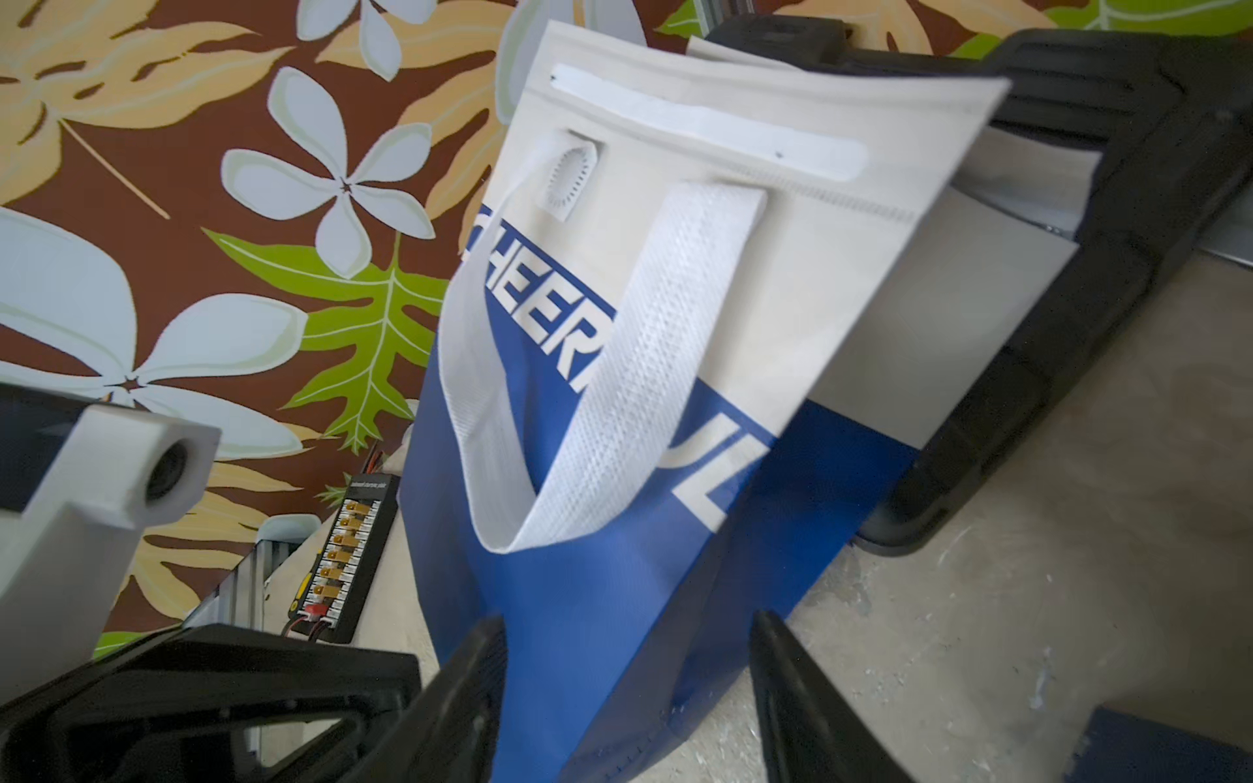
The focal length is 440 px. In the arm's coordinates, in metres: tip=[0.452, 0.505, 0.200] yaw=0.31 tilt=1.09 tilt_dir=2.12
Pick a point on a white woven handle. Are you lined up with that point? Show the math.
White woven handle: pixel (678, 325)
Where the gripper would land if lowered vertically: (771, 673)
Gap right in the picture ≈ 0.021 m (as if seen from straight overhead; perspective puts the point's pixel left of the landing spot)
Gap up in the picture ≈ 0.064 m
Picture right, in the arm's axes = (cos(yaw), sin(yaw)) = (cos(0.31), sin(0.31)) = (0.952, 0.305)
Picture up, in the arm's axes = (-sin(yaw), cos(yaw)) = (-0.305, 0.952)
Move = gap right * picture right + gap up * picture up = 0.021 * (0.952, 0.305) + 0.064 * (-0.305, 0.952) = (0.000, 0.067) m
Target = tip + move = (0.452, 0.505) + (0.000, 0.067) = (0.452, 0.572) m
Length of the move = sqrt(0.000^2 + 0.067^2) = 0.067 m
Lined up (within 0.02 m)? 0.067 >= 0.02, so no
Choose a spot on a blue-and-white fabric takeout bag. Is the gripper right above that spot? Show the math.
Blue-and-white fabric takeout bag: pixel (812, 271)
Where the gripper would land if lowered vertically: (771, 673)
Gap right in the picture ≈ 0.054 m
Gap up in the picture ≈ 0.070 m
Picture right, in the arm's axes = (cos(yaw), sin(yaw)) = (cos(0.31), sin(0.31)) = (0.952, 0.305)
Picture up, in the arm's axes = (-sin(yaw), cos(yaw)) = (-0.305, 0.952)
Move = gap right * picture right + gap up * picture up = 0.054 * (0.952, 0.305) + 0.070 * (-0.305, 0.952) = (0.030, 0.083) m
Target = tip + move = (0.452, 0.505) + (0.030, 0.083) = (0.482, 0.588) m
Length of the move = sqrt(0.030^2 + 0.083^2) = 0.088 m
Lined up (within 0.02 m)? 0.088 >= 0.02, so no
